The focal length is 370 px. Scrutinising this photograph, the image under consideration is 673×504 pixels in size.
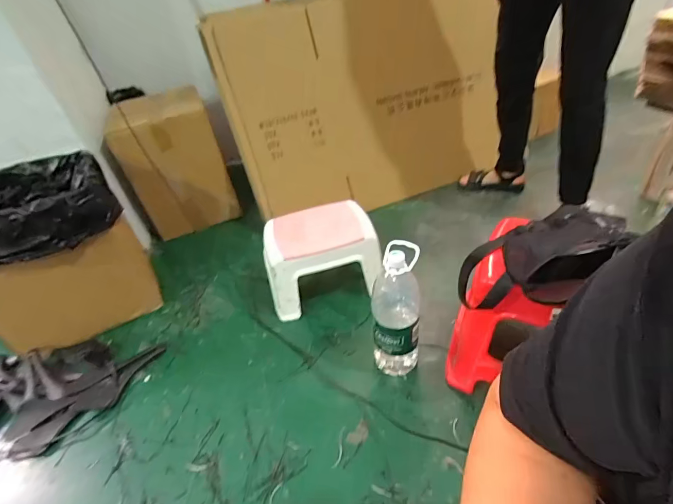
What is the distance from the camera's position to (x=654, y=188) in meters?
1.17

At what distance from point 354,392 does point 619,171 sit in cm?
149.1

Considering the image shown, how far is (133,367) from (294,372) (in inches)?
16.64

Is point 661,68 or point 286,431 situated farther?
point 661,68

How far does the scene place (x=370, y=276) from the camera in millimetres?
1004

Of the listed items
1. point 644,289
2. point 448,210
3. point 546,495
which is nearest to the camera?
point 644,289

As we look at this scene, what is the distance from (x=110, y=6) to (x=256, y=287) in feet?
3.89

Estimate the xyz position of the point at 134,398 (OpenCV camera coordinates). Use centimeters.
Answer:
(-48.8, 35.4, 88.7)

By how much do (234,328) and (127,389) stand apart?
284 mm

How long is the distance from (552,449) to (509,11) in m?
1.08

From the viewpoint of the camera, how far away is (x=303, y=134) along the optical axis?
4.033 ft

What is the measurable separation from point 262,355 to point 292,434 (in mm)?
229

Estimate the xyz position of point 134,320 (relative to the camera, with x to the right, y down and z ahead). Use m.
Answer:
(-0.588, 0.200, 1.073)

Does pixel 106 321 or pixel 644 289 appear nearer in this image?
pixel 644 289

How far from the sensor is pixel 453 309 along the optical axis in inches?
39.15

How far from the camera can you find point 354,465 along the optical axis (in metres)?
0.71

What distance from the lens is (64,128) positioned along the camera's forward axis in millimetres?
1061

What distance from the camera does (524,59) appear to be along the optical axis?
1.14 metres

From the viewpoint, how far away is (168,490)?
0.71 metres

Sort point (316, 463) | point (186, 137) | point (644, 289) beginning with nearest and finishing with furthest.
point (644, 289) < point (316, 463) < point (186, 137)

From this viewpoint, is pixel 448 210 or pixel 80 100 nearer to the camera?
pixel 80 100

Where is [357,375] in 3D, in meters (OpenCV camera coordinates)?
(0.048, 0.287, 0.857)

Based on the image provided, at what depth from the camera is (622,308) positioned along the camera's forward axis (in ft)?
0.62
